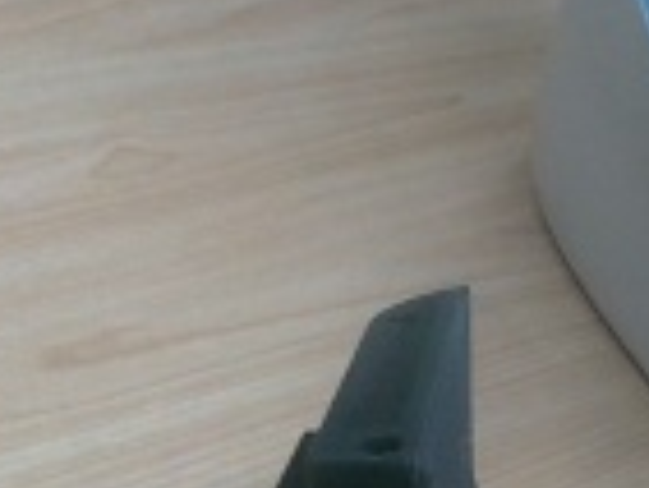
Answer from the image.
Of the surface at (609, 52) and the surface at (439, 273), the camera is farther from the surface at (439, 273).
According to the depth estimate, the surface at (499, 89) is 321mm from the camera.
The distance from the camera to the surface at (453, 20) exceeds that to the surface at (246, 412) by 132mm.
